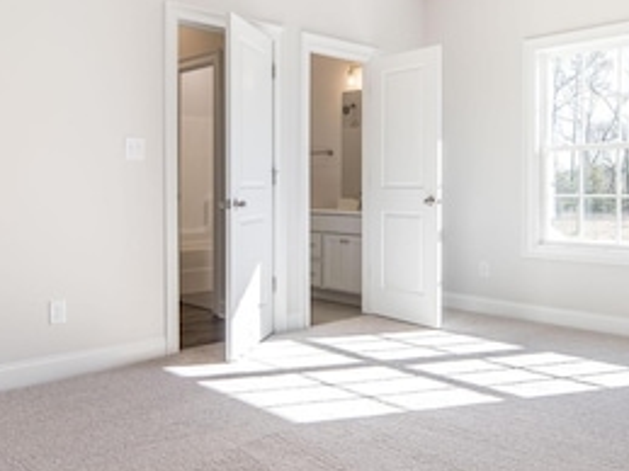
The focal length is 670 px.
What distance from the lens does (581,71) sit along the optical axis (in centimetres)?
483

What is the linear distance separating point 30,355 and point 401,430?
1.94m

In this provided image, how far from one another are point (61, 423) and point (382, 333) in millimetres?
2288

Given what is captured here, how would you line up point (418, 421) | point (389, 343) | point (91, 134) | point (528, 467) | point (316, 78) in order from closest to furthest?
point (528, 467), point (418, 421), point (91, 134), point (389, 343), point (316, 78)

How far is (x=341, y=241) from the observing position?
5854 mm

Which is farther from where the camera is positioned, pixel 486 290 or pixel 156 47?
pixel 486 290

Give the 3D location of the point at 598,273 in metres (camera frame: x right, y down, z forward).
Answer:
(2.00, 0.25, 4.74)

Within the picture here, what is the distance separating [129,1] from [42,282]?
1.62m

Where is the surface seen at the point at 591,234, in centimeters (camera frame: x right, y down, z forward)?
(201, -2, 486)

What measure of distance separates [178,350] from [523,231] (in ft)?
8.86

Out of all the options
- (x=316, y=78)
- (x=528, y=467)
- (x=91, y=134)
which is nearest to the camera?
(x=528, y=467)

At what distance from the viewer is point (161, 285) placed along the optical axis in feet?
13.1

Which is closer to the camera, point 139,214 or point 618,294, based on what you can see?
point 139,214

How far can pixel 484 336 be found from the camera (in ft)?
15.0

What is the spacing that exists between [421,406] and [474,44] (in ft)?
10.8

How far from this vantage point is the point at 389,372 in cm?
371

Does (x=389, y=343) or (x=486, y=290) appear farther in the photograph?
(x=486, y=290)

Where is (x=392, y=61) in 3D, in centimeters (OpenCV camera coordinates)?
(60, -133, 502)

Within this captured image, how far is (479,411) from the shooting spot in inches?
122

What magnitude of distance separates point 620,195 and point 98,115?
352 centimetres

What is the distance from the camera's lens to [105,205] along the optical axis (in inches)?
146

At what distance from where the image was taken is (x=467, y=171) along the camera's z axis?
17.9ft

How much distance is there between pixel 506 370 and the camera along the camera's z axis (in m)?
3.77
